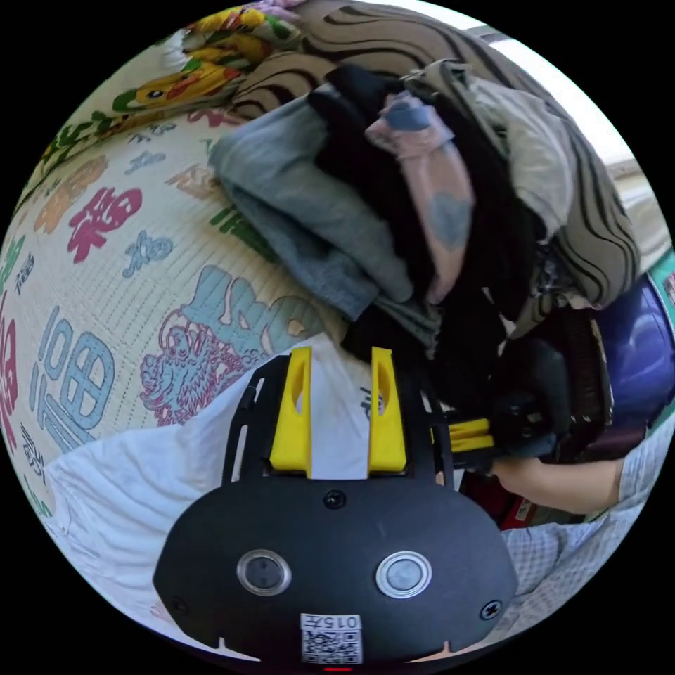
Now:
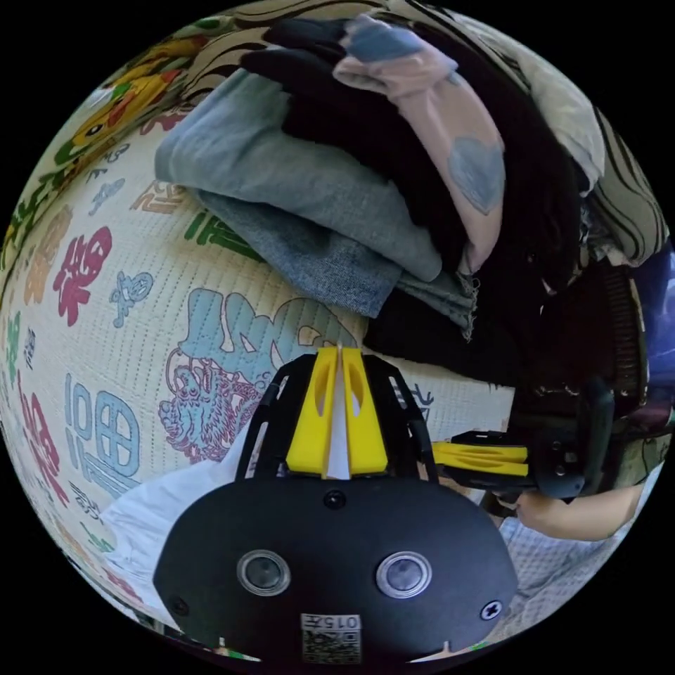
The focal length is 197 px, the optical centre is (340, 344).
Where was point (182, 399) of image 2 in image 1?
[169, 357]
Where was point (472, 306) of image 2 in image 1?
[435, 330]
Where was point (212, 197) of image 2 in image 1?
[245, 197]
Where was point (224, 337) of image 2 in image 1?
[225, 311]
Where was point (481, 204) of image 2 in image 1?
[447, 244]
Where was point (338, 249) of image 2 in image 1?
[336, 259]
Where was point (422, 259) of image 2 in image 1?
[398, 283]
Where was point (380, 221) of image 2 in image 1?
[371, 246]
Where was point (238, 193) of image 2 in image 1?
[271, 199]
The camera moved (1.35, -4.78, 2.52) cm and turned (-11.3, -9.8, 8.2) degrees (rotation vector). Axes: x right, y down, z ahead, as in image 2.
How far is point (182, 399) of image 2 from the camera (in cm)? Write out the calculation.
Match in image 1: (169, 357)
Lens distortion: too large to triangulate
Depth ≈ 13.9 cm
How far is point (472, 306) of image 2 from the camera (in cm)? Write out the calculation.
Match in image 1: (435, 330)
Lens distortion: too large to triangulate
Depth ≈ 20.6 cm
